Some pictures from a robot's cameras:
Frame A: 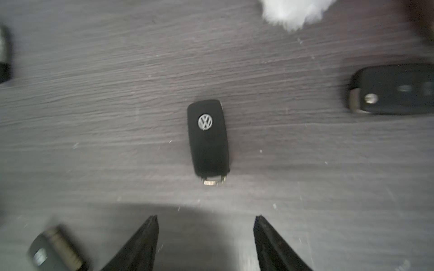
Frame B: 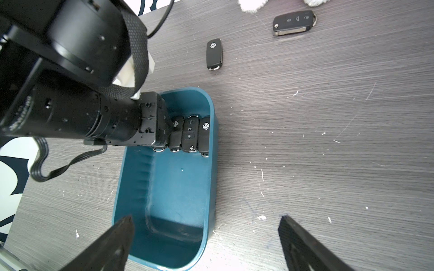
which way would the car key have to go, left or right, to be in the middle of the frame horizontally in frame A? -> Left.
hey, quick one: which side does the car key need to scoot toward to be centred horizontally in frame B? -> Left.
